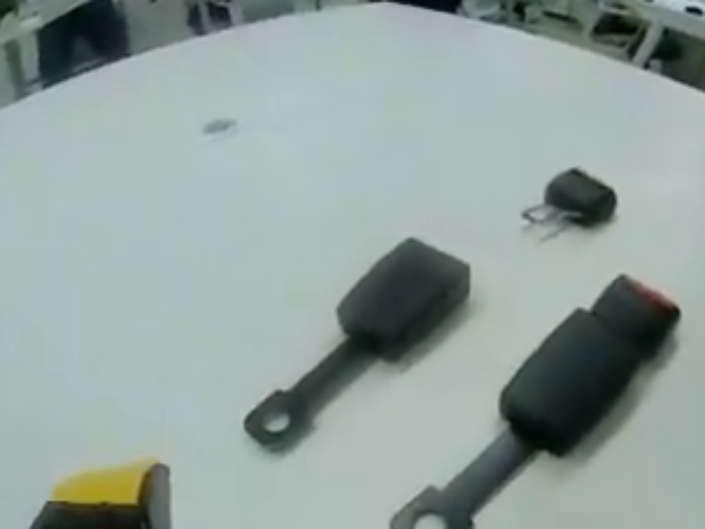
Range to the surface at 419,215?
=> 373mm.
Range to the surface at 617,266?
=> 317mm.
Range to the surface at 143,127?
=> 530mm.
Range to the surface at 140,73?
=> 704mm.
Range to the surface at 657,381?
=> 239mm.
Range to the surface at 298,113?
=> 535mm.
